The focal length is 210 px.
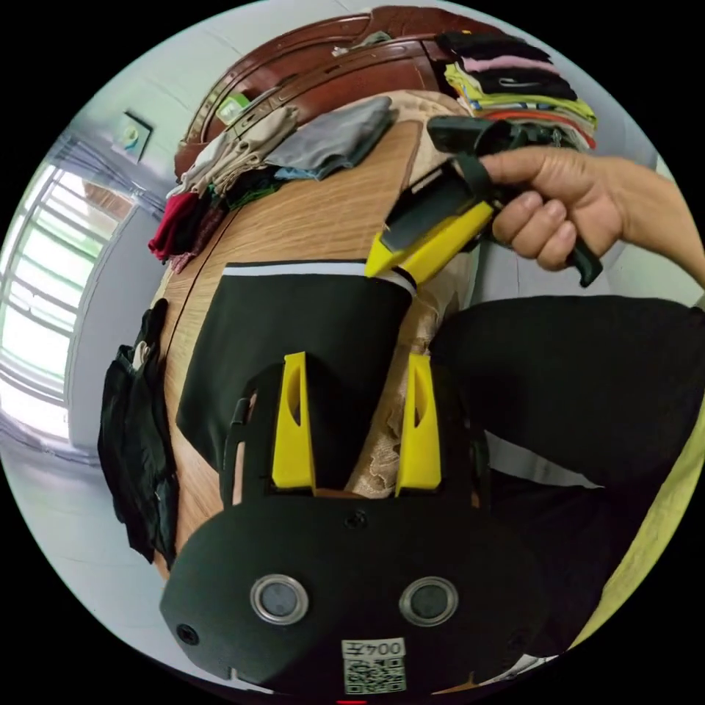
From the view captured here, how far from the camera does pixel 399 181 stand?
33.0cm

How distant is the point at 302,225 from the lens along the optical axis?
420 millimetres

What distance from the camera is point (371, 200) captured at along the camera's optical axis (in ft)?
1.13

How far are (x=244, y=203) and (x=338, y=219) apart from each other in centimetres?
71.2

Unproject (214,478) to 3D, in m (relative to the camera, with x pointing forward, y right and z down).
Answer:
(0.357, -0.317, 0.264)

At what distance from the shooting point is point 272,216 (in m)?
0.52

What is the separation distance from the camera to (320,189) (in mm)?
451

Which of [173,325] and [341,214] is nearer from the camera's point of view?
[341,214]

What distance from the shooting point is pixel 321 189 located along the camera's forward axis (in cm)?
44.9

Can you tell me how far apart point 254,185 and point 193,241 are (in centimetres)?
42.2

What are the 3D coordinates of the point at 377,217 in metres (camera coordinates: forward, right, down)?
(0.322, 0.041, -0.258)

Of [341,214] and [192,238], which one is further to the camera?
[192,238]

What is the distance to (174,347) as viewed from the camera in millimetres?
610

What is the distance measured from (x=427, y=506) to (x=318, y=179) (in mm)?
711

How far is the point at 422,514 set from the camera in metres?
0.05

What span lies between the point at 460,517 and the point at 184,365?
74.9 cm

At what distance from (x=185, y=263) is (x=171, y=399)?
79.2cm

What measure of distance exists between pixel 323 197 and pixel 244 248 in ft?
0.94

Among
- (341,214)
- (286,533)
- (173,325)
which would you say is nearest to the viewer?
(286,533)

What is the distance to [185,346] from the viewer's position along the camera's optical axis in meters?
0.56

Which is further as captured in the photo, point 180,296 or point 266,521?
point 180,296

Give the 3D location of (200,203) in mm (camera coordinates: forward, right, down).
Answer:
(642, -733, -739)

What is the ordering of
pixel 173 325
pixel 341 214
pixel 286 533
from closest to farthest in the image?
pixel 286 533 < pixel 341 214 < pixel 173 325
